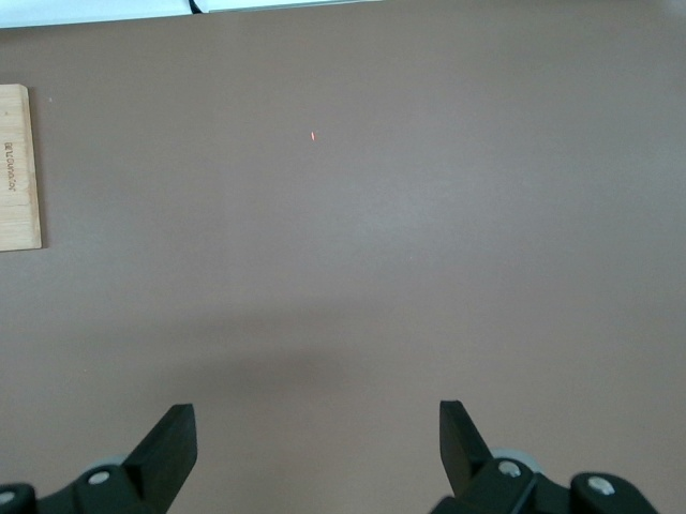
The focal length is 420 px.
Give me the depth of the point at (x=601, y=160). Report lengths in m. 0.607
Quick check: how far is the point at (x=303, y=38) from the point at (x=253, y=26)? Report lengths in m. 0.076
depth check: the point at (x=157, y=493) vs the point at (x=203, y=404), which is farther point at (x=203, y=404)
